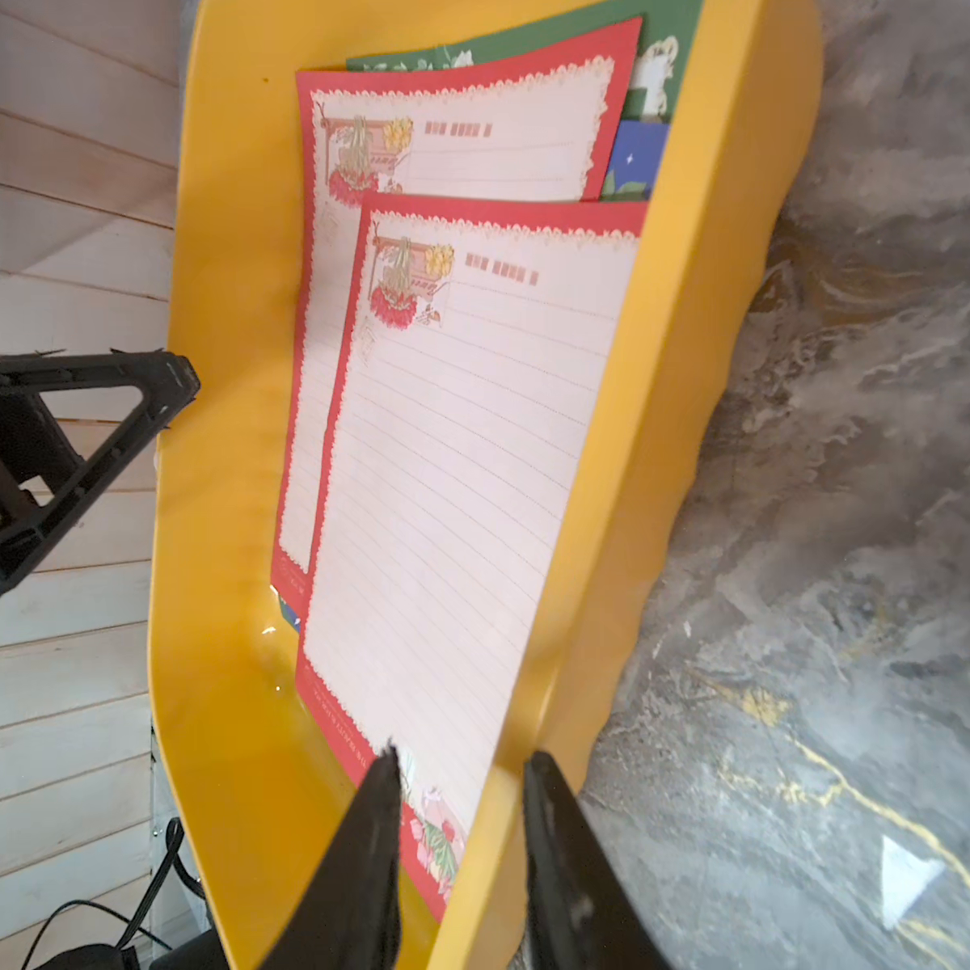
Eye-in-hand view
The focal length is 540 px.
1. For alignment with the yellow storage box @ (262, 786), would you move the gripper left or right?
Left
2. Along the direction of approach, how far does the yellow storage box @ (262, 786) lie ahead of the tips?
12.1 centimeters
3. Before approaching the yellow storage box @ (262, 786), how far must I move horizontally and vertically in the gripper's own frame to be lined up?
10.7 centimeters left and 17.1 centimeters down
